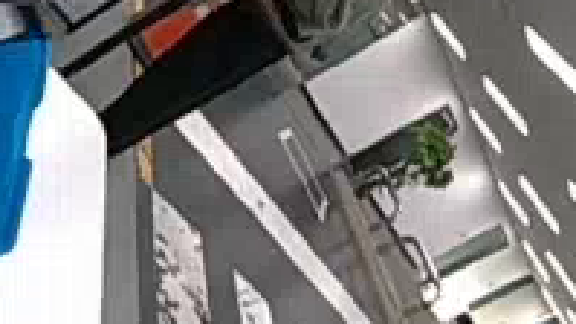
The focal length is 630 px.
camera range to the spot at column 551, row 305 (meters) = 7.05
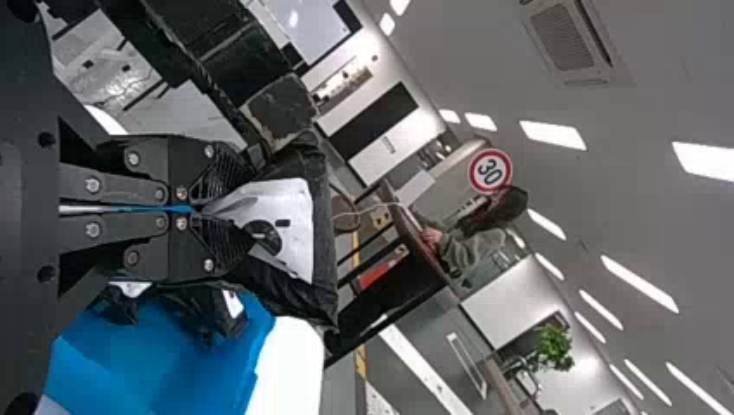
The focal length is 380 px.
camera range to the spot at column 641, row 319 (meters) = 4.75
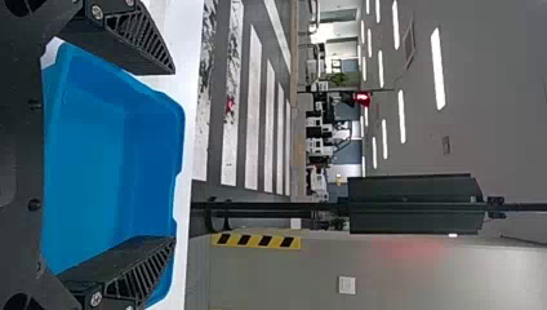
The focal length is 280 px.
camera range to the spot at column 223, row 182 (meters) = 2.77
